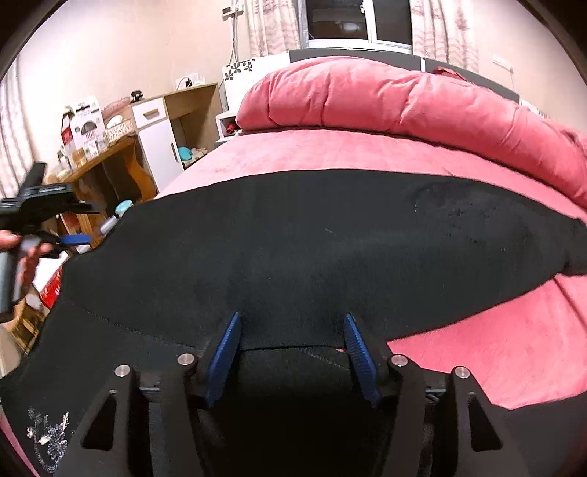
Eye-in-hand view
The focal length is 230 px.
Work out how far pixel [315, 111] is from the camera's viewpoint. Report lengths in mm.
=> 443mm
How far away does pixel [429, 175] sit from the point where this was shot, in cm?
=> 23.2cm
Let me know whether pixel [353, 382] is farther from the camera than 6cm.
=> yes
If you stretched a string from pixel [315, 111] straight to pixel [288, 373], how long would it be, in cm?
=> 52.1cm
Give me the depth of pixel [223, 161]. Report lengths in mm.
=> 392mm
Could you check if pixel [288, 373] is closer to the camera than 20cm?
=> yes
